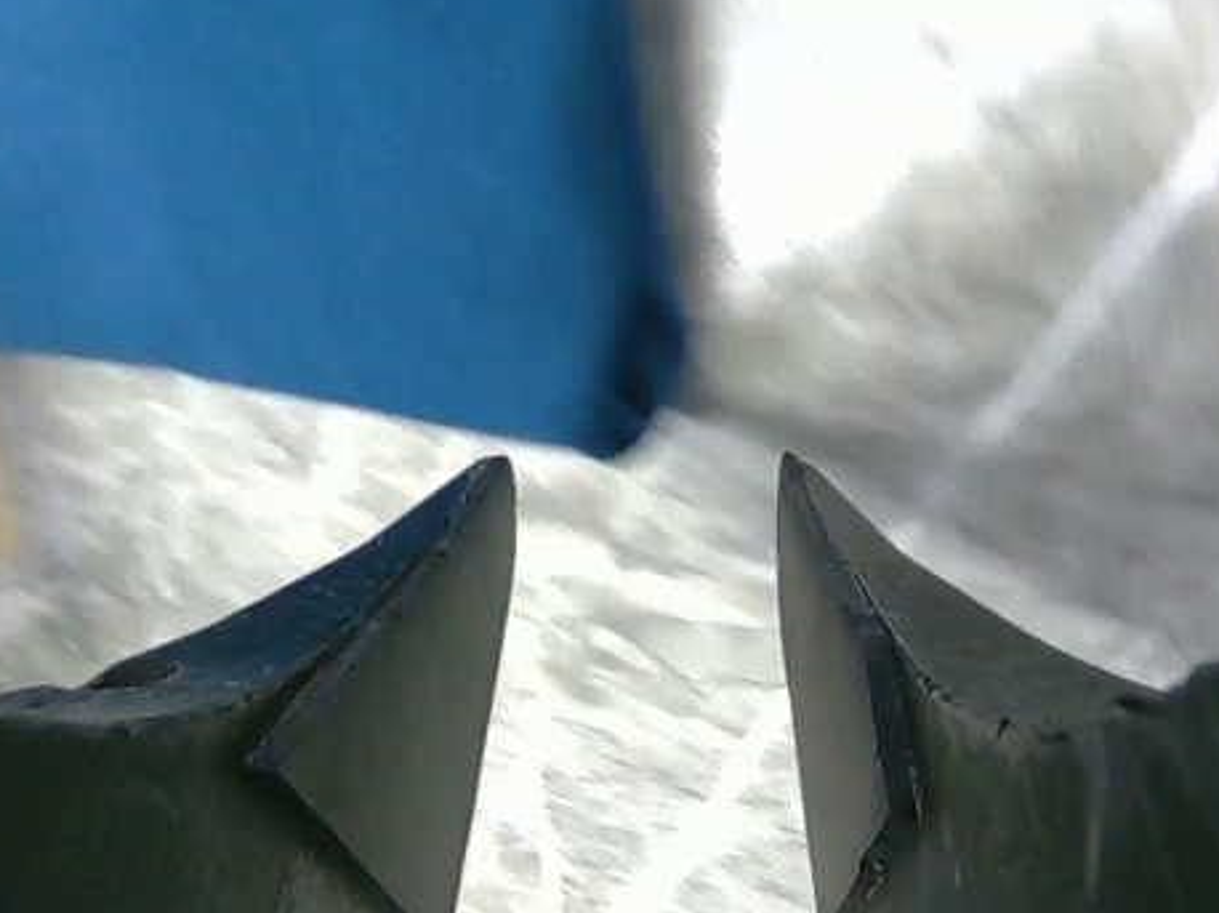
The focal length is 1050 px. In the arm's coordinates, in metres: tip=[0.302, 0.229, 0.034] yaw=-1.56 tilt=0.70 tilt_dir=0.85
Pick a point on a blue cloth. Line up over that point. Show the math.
Blue cloth: pixel (216, 30)
Spot straight below the gripper: (713, 429)
Error right in the picture: about -0.085 m
Error up in the picture: about 0.057 m
Picture right, in the arm's axes = (cos(yaw), sin(yaw)) = (cos(-1.56), sin(-1.56)) = (0.011, -1.000)
Picture up, in the arm's axes = (-sin(yaw), cos(yaw)) = (1.000, 0.011)
Move = error right * picture right + error up * picture up = -0.085 * (0.011, -1.000) + 0.057 * (1.000, 0.011) = (0.056, 0.086) m
Goal = tip + move = (0.302, 0.229) + (0.056, 0.086) = (0.358, 0.315) m
Distance to move = sqrt(0.056^2 + 0.086^2) = 0.103 m
Already lined up (within 0.02 m)? 0.103 >= 0.02, so no
